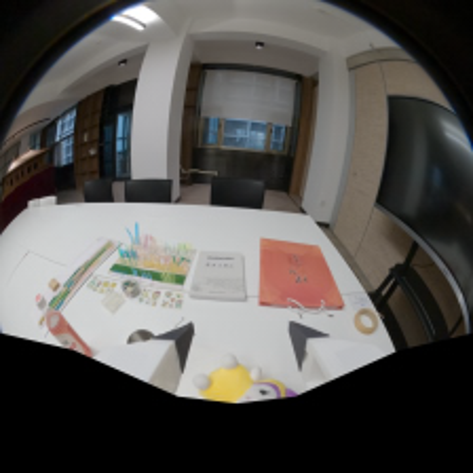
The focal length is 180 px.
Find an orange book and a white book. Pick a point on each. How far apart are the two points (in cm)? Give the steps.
Orange book: at (300, 273), depth: about 64.9 cm
White book: at (220, 277), depth: about 60.2 cm
Offset in the image plane: about 29.1 cm
Depth offset = 64.9 - 60.2 = 4.7 cm
Total distance = sqrt(offset in the image plane^2 + depth offset^2) = sqrt(29.1^2 + 4.7^2) = 29.5 cm
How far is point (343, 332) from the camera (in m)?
0.433
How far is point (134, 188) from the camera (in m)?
1.453
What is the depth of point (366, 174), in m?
1.859
